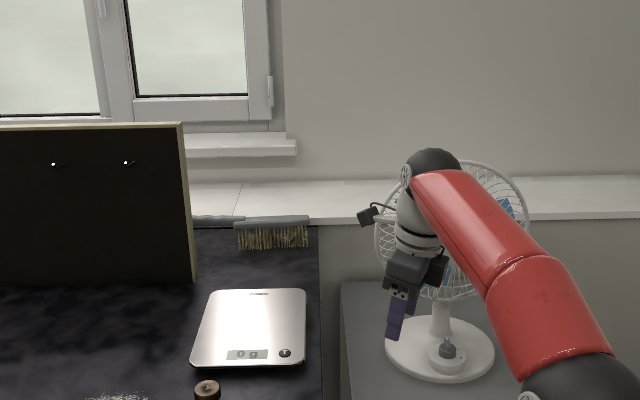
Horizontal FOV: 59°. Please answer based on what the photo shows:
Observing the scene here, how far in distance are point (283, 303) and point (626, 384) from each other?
61.6 cm

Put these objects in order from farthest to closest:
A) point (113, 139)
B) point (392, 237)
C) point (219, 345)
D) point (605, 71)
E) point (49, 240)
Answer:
point (605, 71)
point (392, 237)
point (49, 240)
point (113, 139)
point (219, 345)

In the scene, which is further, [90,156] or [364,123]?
[364,123]

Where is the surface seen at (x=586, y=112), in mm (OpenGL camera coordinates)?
(704, 231, -1508)

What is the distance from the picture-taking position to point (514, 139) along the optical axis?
1531mm

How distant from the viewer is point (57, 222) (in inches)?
40.68

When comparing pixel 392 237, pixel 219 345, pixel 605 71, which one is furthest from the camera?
pixel 605 71

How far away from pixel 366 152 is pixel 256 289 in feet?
2.099

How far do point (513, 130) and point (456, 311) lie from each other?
0.553 meters

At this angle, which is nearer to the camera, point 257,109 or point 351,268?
point 351,268

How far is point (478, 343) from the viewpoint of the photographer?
1.098 meters

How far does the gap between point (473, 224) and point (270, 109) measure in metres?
1.052

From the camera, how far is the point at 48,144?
982 millimetres

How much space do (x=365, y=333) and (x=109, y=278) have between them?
51.6 cm

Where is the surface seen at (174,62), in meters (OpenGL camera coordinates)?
(-0.806, 0.761, -3.163)

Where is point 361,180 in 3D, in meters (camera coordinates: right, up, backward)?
(0.113, 0.053, -1.560)

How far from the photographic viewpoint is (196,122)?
62.48 inches

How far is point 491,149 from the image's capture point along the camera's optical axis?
154.0 centimetres

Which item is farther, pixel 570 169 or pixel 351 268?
pixel 570 169

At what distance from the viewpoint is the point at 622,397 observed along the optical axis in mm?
423

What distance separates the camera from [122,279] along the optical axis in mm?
1076

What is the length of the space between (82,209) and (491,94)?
3.378 feet

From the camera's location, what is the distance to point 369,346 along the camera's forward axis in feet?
3.722
